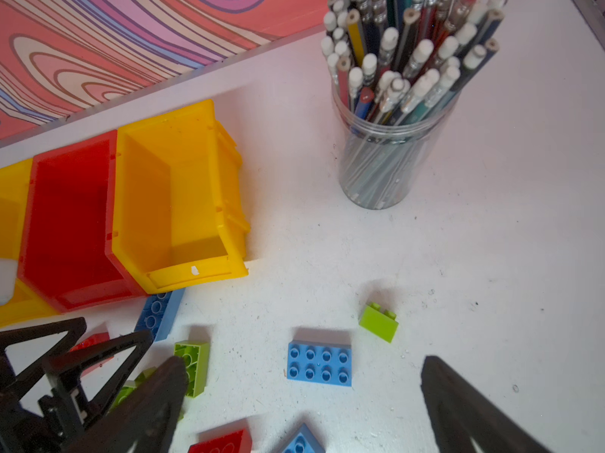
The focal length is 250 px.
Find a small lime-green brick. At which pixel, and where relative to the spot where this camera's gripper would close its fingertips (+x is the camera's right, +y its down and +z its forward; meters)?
[378,321], offset (0.073, 0.033, 0.145)

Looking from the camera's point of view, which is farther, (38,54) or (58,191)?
(38,54)

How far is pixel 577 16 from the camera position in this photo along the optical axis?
0.30 metres

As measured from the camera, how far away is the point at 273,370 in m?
0.28

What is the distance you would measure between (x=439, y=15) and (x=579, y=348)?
0.29 metres

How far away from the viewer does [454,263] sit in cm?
26.7

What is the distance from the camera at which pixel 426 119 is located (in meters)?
0.15

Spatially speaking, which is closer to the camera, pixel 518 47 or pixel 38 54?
pixel 518 47

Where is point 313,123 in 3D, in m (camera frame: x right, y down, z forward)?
(0.014, -0.128, 0.338)

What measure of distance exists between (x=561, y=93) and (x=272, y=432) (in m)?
0.47

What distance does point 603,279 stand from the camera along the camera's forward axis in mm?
240

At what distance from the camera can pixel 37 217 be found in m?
0.29

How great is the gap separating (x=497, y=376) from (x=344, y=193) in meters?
0.22

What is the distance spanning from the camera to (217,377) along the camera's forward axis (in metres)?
0.29

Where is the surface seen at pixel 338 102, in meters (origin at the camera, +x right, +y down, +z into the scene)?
(0.024, -0.076, 0.167)

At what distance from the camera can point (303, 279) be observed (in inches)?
11.54

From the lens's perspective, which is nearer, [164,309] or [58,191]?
[164,309]

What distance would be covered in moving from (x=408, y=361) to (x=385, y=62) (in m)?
0.25

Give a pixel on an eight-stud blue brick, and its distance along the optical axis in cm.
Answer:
(325, 368), 25.1 cm
